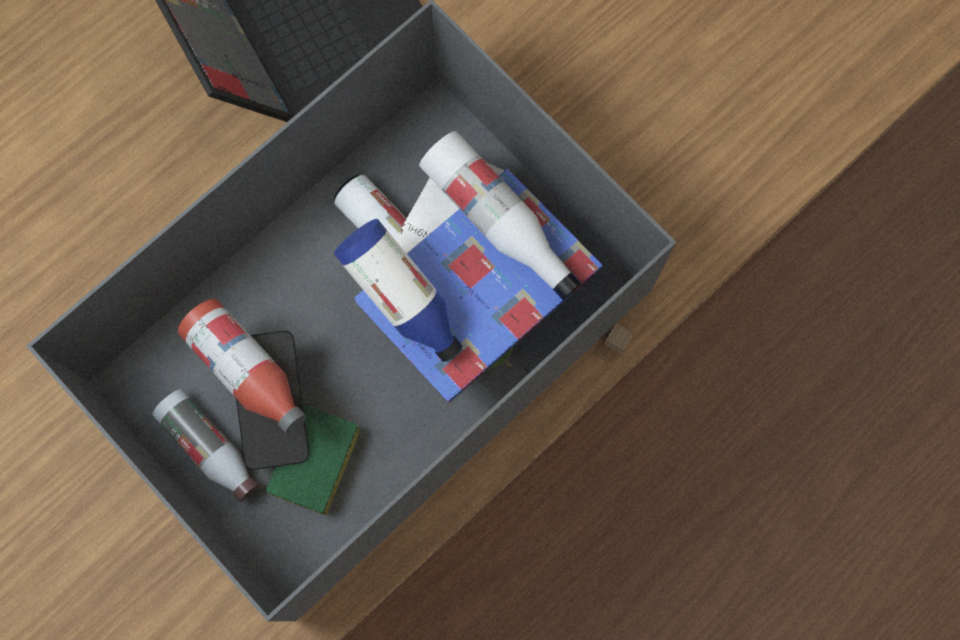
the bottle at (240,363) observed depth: 1.50 m
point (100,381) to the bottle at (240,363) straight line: 0.26 m
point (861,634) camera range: 2.18 m
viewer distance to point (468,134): 1.73 m
